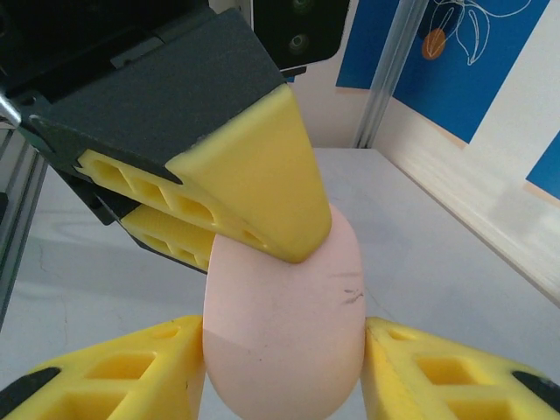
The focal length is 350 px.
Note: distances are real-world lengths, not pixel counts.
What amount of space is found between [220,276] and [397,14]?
83.3cm

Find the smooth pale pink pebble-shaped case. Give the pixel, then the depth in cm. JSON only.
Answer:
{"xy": [284, 305], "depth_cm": 7.9}

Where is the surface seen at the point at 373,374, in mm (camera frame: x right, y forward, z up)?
(22, 80, -38)

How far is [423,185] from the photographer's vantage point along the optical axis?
2.493 feet

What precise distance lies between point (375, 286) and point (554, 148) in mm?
356

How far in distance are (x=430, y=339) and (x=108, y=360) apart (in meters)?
0.069

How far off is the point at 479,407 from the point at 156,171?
0.074 m

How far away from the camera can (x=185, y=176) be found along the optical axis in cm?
6.9

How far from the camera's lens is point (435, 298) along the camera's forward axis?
47.5cm

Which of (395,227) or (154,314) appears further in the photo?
(395,227)

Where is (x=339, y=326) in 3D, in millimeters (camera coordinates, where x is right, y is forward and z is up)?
(14, 79, -27)

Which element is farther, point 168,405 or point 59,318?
point 59,318

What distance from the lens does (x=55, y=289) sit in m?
0.373

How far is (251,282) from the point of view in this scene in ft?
0.266

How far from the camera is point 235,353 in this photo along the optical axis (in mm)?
77

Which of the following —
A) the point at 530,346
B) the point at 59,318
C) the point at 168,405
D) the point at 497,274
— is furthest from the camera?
the point at 497,274

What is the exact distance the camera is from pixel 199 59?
83 millimetres

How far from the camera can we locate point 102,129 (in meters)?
0.074
